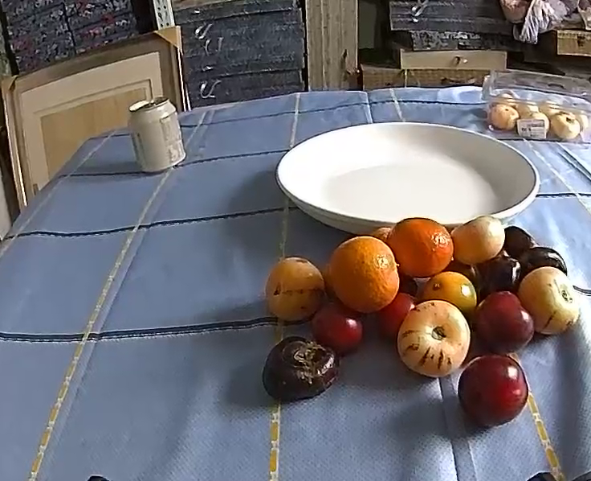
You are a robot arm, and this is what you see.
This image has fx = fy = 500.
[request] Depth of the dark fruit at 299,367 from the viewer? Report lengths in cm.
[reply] 28.5cm.
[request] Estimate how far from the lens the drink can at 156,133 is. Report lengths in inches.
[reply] Depth: 23.8in.
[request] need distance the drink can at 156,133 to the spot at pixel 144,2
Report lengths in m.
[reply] Looks like 1.135m.
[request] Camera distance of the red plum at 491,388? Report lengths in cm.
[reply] The depth is 24.2cm.
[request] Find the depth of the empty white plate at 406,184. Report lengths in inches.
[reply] Looks like 19.9in.
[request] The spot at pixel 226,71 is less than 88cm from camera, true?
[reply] No
